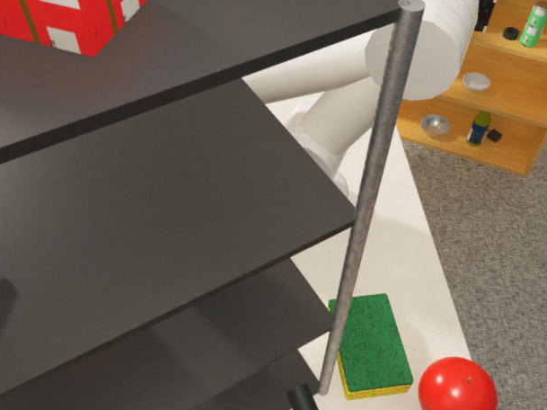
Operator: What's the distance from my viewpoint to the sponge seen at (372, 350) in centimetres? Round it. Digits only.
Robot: 62
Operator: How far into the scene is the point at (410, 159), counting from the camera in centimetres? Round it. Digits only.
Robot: 213
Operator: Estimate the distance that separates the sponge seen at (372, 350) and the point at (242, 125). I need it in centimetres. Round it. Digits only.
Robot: 32
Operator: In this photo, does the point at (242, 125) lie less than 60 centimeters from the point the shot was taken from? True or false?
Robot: True.
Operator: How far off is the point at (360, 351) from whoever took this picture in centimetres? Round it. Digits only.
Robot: 62
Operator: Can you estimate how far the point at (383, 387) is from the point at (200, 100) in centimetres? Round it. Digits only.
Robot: 36
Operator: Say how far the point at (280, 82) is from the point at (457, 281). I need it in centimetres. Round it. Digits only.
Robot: 138
